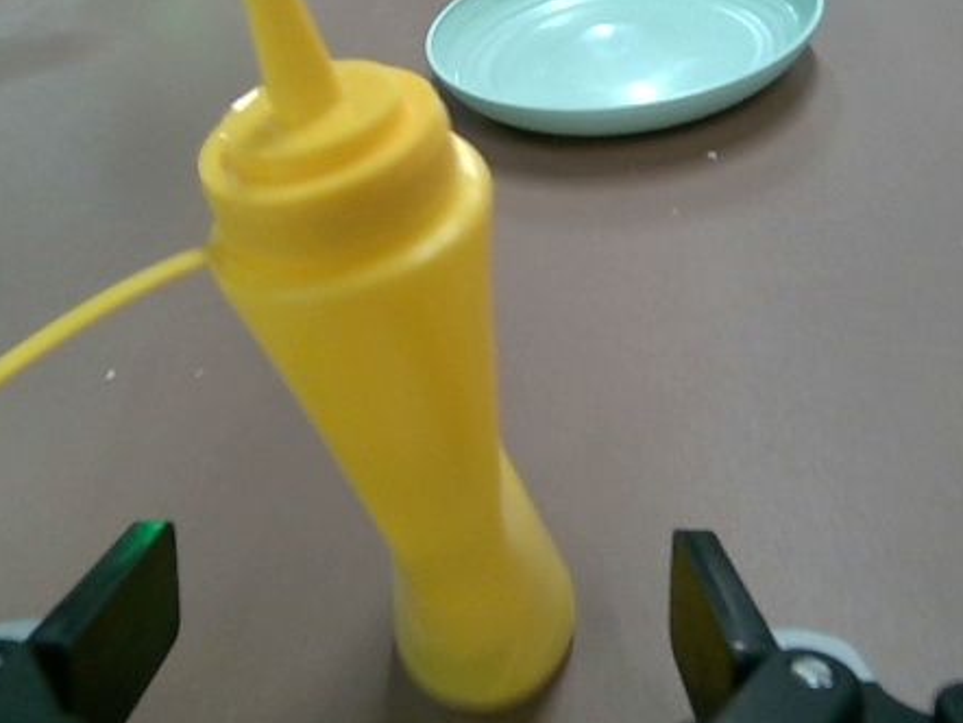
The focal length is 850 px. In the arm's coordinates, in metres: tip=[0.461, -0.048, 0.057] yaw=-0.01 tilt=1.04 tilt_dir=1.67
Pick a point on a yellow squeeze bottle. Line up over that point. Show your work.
Yellow squeeze bottle: at (347, 197)
Spot straight below the gripper: (431, 545)
Offset right in the image: about 0.011 m (measured in the arm's xy plane; from this camera angle, the point appears left of the landing spot)
Offset up in the image: about -0.011 m (measured in the arm's xy plane; from this camera angle, the point appears above the landing spot)
Image right, in the arm's axes = (cos(yaw), sin(yaw)) = (cos(-0.01), sin(-0.01)) = (1.000, -0.010)
Image up, in the arm's axes = (-sin(yaw), cos(yaw)) = (0.010, 1.000)
Move = offset right * image right + offset up * image up = 0.011 * (1.000, -0.010) + (-0.011) * (0.010, 1.000) = (0.011, -0.011) m
Goal = tip + move = (0.461, -0.048) + (0.011, -0.011) = (0.472, -0.059) m
Distance to move = sqrt(0.011^2 + (-0.011)^2) = 0.016 m
Lined up to begin with (within 0.02 m)? 0.016 < 0.02, so yes
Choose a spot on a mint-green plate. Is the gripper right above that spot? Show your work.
Mint-green plate: at (624, 38)
Spot straight below the gripper: (431, 545)
Offset right in the image: about 0.079 m
Offset up in the image: about 0.326 m
Image right, in the arm's axes = (cos(yaw), sin(yaw)) = (cos(-0.01), sin(-0.01)) = (1.000, -0.010)
Image up, in the arm's axes = (-sin(yaw), cos(yaw)) = (0.010, 1.000)
Move = offset right * image right + offset up * image up = 0.079 * (1.000, -0.010) + 0.326 * (0.010, 1.000) = (0.082, 0.325) m
Goal = tip + move = (0.461, -0.048) + (0.082, 0.325) = (0.543, 0.277) m
Distance to move = sqrt(0.082^2 + 0.325^2) = 0.335 m
Lined up (within 0.02 m)? 0.335 >= 0.02, so no
